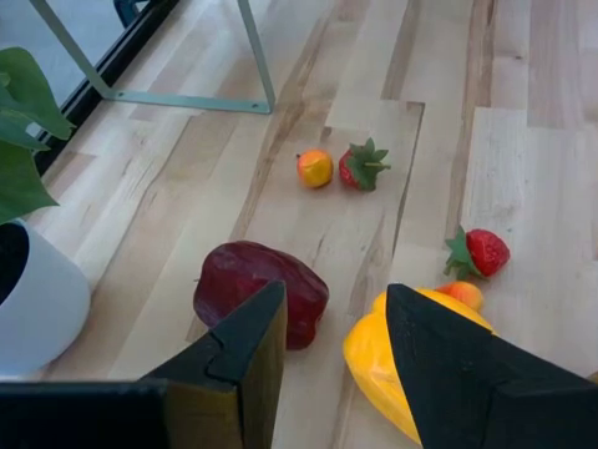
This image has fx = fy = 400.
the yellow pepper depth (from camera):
20.9 cm.
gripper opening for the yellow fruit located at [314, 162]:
2.8 cm.
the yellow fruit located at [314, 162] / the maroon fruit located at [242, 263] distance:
11.9 cm.
